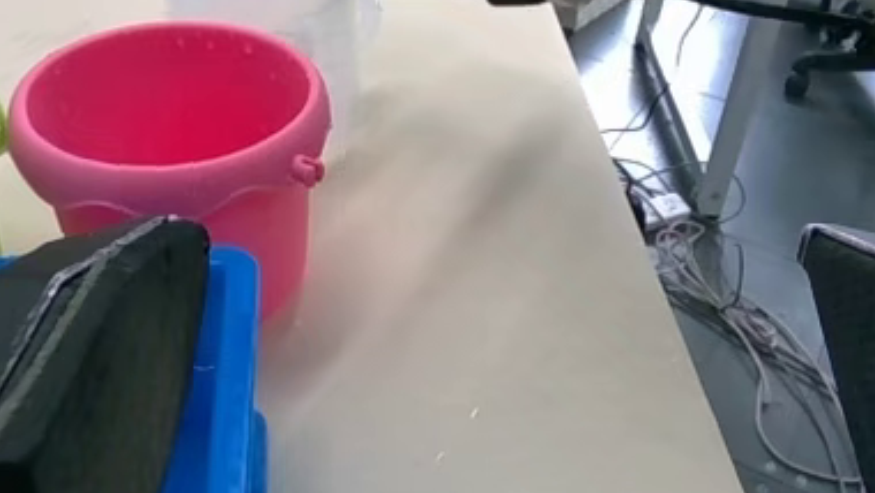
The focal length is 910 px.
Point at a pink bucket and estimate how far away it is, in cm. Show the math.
Pixel: (224, 160)
Opposite edges: (28, 75), (307, 194)
Apparent size = √((307 - 28)² + (194 - 75)²) = 303 px
True size ≈ 10.9 cm
Depth = focal length · true size / apparent size = 910 · 10.9 / 303 = 32.7 cm
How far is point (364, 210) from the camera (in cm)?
43.8
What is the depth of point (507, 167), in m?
0.478
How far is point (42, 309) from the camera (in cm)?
6.8
